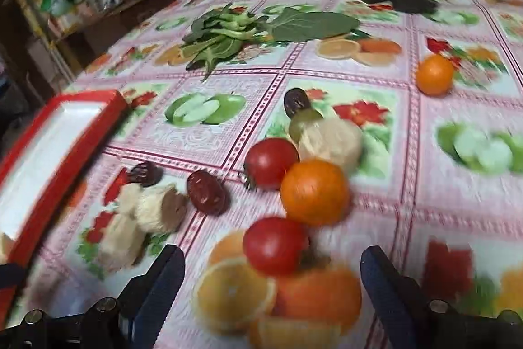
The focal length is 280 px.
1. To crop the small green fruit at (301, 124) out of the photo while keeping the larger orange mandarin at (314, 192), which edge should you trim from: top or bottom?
top
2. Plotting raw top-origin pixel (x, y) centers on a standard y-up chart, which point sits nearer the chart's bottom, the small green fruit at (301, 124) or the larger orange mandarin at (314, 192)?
the small green fruit
